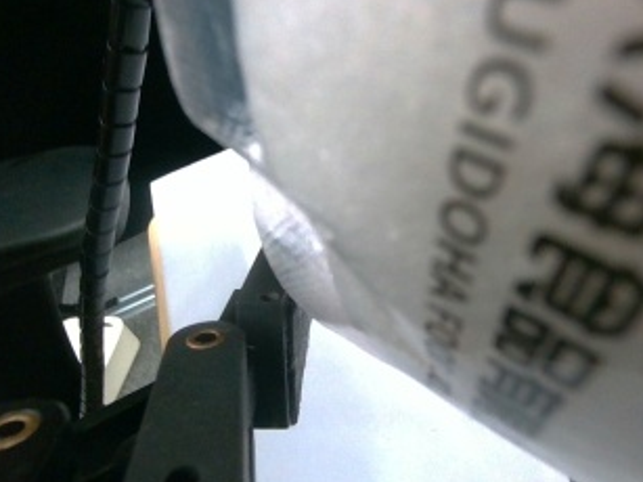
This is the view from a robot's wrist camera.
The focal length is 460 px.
Query: So how much further back is pixel (x=436, y=436) than pixel (x=5, y=447), then? Reply in plain English.
Result: Pixel (x=436, y=436) sits 4.6 in further back.
Query: What is the depth value of pixel (x=258, y=330)? Reply in plain English.
Result: Looks like 3.4 in.
Query: Given pixel (x=181, y=174) and pixel (x=239, y=403), return the one closer to the camera. Reply in plain English.
Result: Pixel (x=239, y=403) is the nearer one.
Query: Pixel (x=210, y=221) is less than 19 in from camera, true? Return a boolean.
Result: True
Query: depth of pixel (x=30, y=122)
Reply in plain English.
Result: Roughly 10.5 in.
Query: Please estimate how far pixel (x=5, y=447) lies from pixel (x=210, y=221). Reply in plain English.
Result: Around 10.6 in, point to point.
Query: Distance between pixel (x=181, y=174) and pixel (x=258, y=330) please
Reply in plain English.
Result: About 12.5 in, straight-line.
